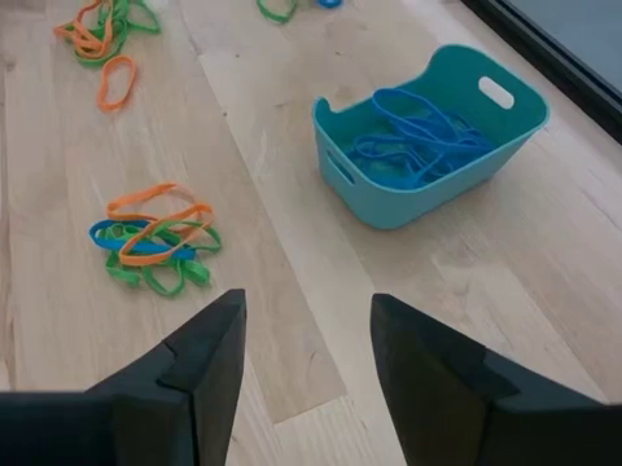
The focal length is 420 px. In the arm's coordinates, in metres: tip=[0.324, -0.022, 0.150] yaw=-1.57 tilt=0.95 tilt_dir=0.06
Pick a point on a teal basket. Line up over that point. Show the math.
Teal basket: at (388, 207)
Going straight down, the gripper lands at: (312, 420)
Gap right in the image ≈ 0.054 m
Gap up in the image ≈ 0.121 m
Image right, in the arm's axes = (cos(yaw), sin(yaw)) = (cos(-1.57), sin(-1.57)) = (0.001, -1.000)
Image up, in the arm's axes = (-sin(yaw), cos(yaw)) = (1.000, 0.001)
Move = gap right * image right + gap up * image up = 0.054 * (0.001, -1.000) + 0.121 * (1.000, 0.001) = (0.121, -0.054) m
New position = tip + move = (0.324, -0.022) + (0.121, -0.054) = (0.445, -0.076) m
Distance to move = sqrt(0.121^2 + (-0.054)^2) = 0.133 m
Lined up before moving (within 0.02 m)? 0.133 >= 0.02, so no
